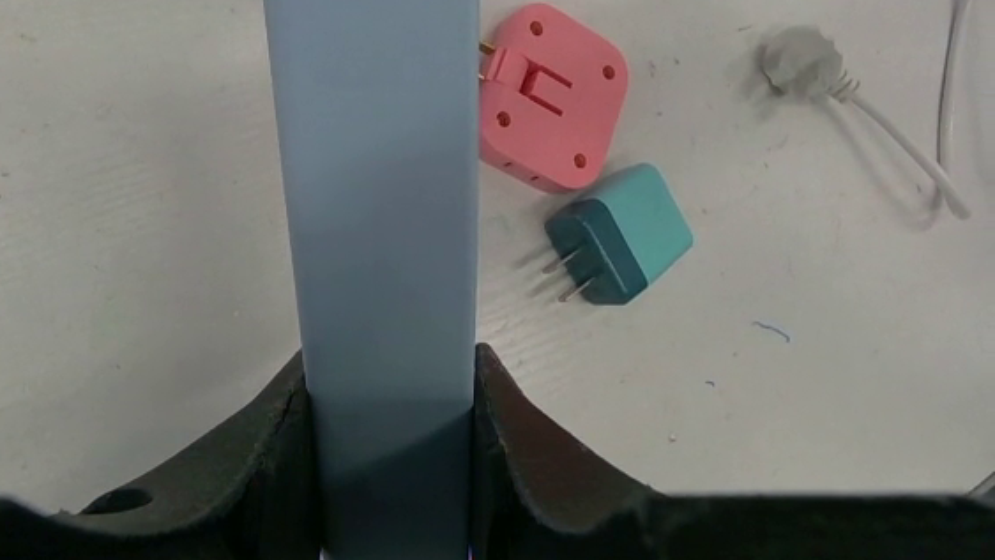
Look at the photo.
1. Hey, can you tell me if the teal plug is wider than 2 cm?
yes
2. On the screen, to get to the pink adapter, which vertical direction does the teal plug need to take?
up
